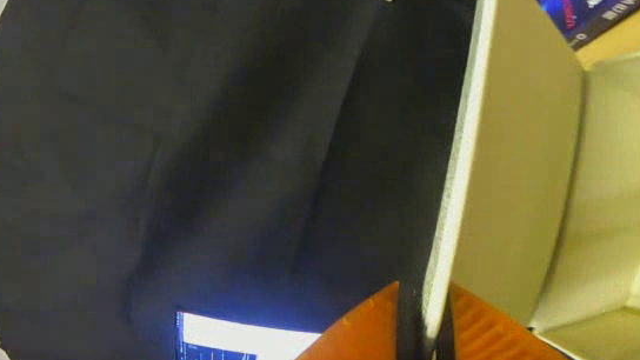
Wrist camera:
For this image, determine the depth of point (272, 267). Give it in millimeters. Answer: 878 mm
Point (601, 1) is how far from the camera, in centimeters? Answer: 36.3 cm
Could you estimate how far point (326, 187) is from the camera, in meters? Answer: 0.879 m
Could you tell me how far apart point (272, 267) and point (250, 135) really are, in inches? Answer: 13.5 in
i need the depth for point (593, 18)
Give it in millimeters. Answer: 386 mm
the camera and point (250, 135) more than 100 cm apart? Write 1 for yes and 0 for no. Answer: 0
